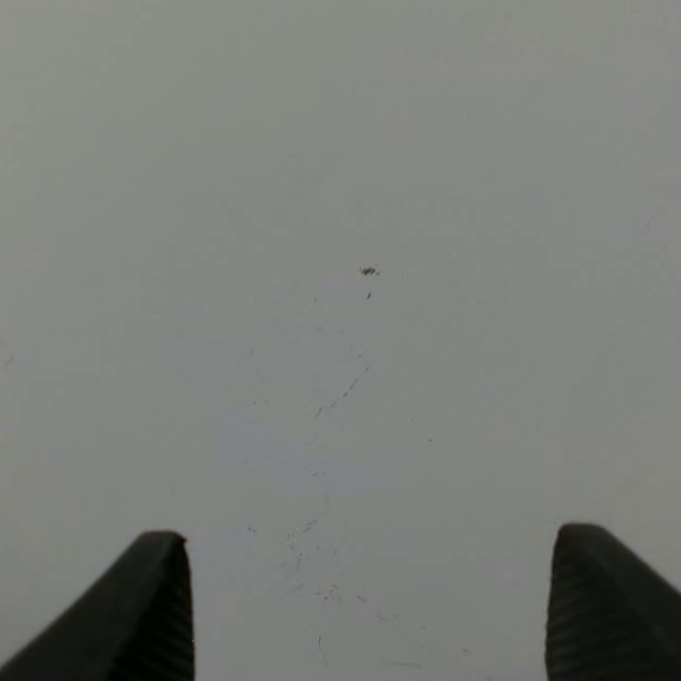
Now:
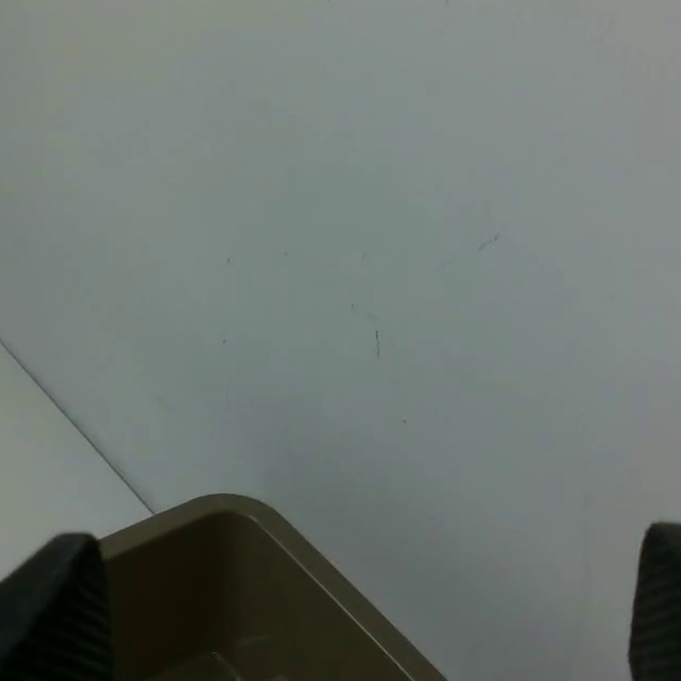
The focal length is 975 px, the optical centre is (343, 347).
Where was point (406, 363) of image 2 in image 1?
out of view
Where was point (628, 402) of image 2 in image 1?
[134, 477]
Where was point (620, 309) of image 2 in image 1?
[108, 402]
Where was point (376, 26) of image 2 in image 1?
out of view
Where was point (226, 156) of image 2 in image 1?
out of view
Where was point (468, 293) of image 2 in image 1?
[2, 410]
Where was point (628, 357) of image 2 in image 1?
[124, 439]
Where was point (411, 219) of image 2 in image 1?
out of view
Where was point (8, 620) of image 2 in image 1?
on the gripper
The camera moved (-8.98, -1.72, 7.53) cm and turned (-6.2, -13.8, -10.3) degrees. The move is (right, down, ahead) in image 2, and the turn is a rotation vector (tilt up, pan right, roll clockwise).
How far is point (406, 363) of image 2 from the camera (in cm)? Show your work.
Same point in image 1: out of view, so can't triangulate
Depth ≈ 41.8 cm
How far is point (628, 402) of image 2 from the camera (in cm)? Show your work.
Same point in image 1: (134, 477)
Lens distortion: small
Without the rotation = (134, 477) rotated by (6.2, 13.8, 10.3) degrees = (362, 352)
Disparity in x = 362 - 628 = -266 px
Pixels from centre = 362 - 343 = 19 px
Depth = (focal length × move right - pixels from centre × move ahead) / disparity = (975 × (-8.98) - 19 × 7.53) / (-266) = (-8755.5 - 143.07) / (-266) = -8898.57 / (-266) = 33.5 cm
